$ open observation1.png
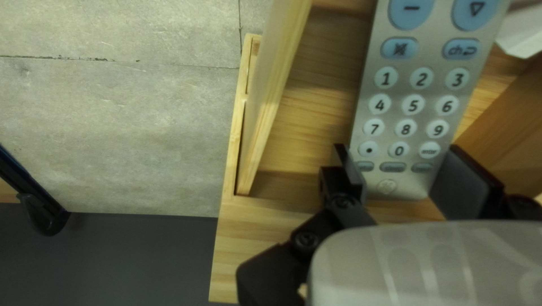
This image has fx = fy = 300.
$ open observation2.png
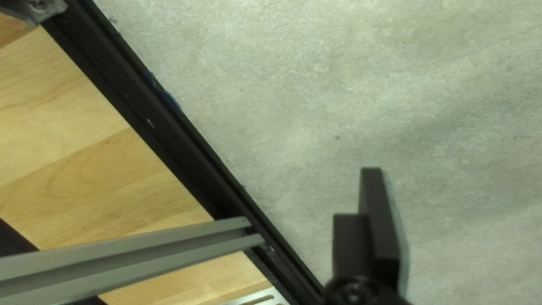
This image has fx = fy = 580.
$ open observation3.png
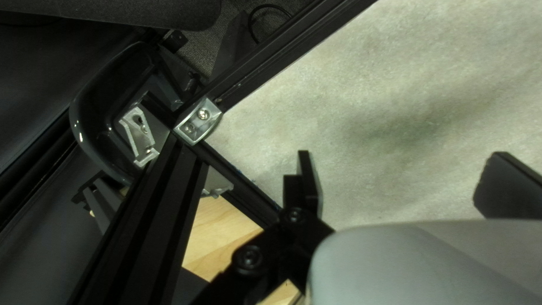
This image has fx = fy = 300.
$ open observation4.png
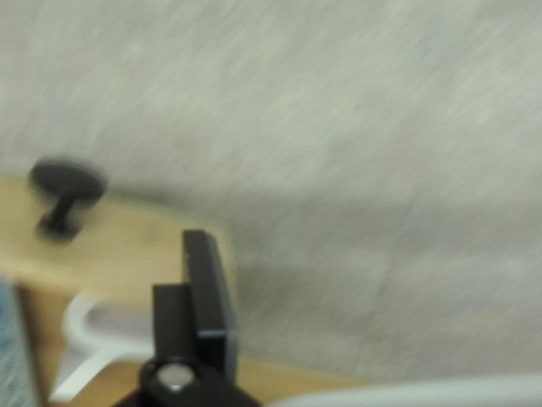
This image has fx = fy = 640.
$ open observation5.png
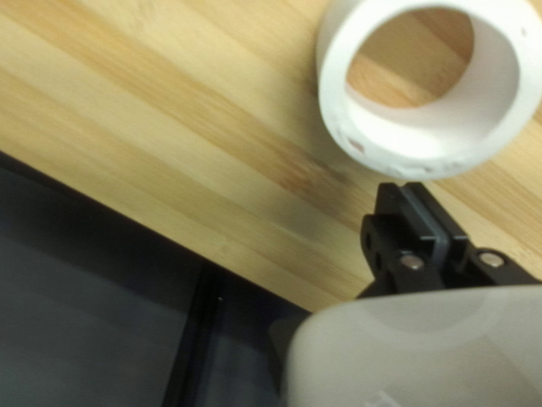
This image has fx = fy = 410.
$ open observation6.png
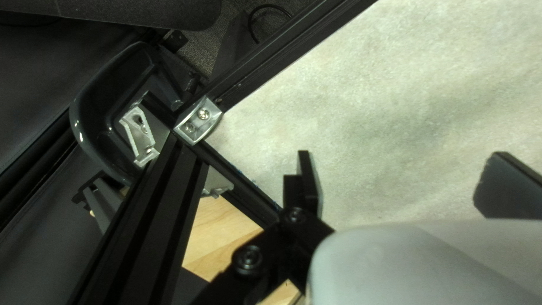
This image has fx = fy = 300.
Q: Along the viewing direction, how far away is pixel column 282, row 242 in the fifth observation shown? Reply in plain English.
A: Roughly 21.5 centimeters from the viewpoint.
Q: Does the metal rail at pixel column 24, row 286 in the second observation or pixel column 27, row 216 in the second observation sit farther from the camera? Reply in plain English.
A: Pixel column 27, row 216 in the second observation is further away.
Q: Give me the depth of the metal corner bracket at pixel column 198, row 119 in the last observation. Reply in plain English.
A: About 22.6 centimeters from the camera.
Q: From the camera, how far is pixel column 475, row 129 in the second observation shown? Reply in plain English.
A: Roughly 33.0 centimeters.
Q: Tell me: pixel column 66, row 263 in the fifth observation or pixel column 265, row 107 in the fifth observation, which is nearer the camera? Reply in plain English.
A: It looks like pixel column 265, row 107 in the fifth observation is nearer.
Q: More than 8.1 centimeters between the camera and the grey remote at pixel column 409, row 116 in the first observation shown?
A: yep
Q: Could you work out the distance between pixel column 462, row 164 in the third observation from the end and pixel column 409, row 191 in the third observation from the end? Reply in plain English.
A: My estimate is 3.2 centimeters.
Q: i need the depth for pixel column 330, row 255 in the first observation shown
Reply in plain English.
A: Estimated at 7.6 centimeters.
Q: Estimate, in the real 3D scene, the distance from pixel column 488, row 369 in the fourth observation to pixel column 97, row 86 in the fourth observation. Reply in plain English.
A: Estimated: 34.1 centimeters.
